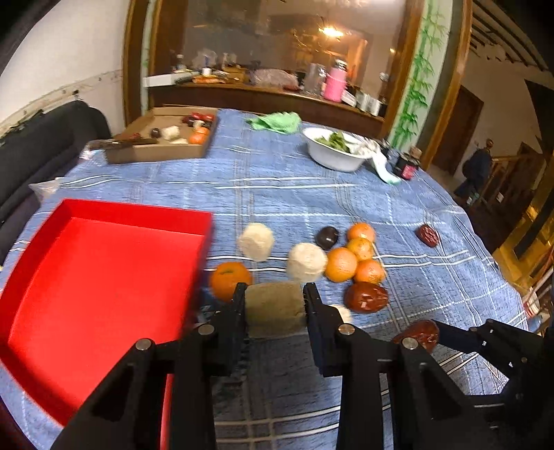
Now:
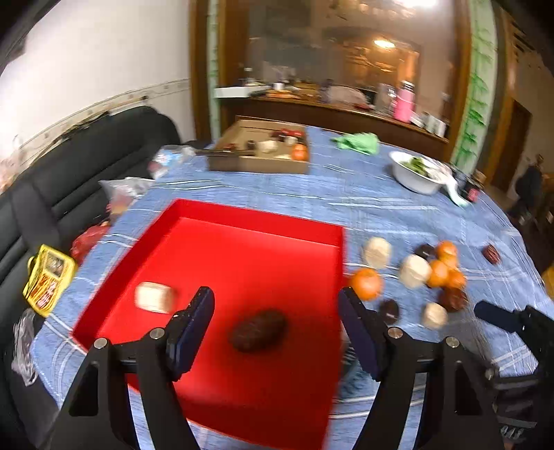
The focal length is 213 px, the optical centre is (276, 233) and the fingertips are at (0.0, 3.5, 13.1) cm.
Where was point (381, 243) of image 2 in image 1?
[258, 229]
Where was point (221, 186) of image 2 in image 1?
[111, 180]
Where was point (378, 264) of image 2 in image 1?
[255, 256]
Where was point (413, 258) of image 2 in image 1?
[303, 247]
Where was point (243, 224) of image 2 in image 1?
[120, 219]
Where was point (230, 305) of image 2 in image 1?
[94, 310]
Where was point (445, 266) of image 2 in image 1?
[352, 254]
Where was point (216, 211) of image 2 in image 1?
[96, 208]
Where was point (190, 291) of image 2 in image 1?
[65, 297]
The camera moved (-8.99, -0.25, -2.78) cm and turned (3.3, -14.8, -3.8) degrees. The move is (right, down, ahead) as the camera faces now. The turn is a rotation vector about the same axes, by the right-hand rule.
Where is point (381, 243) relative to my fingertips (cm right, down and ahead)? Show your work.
Same point in image 1: (258, 229)
Lens distortion: too large to triangulate
Depth: about 23.5 cm
Right of the camera: about 12.6 cm
Down from the camera: about 1.2 cm
Offset = (right, down, depth) - fingertips = (12.6, 1.2, 23.5) - (0.0, 3.5, 13.1) = (12.6, -2.3, 10.4) cm
Between the fingers? no
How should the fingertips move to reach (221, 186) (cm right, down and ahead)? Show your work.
Same point in image 1: (111, 180)
Lens distortion: too large to triangulate
Depth: about 34.8 cm
Right of the camera: about -9.4 cm
Down from the camera: about -7.9 cm
Offset = (right, down, depth) - fingertips = (-9.4, -7.9, 34.8) - (0.0, 3.5, 13.1) = (-9.4, -11.4, 21.7) cm
Between the fingers? no
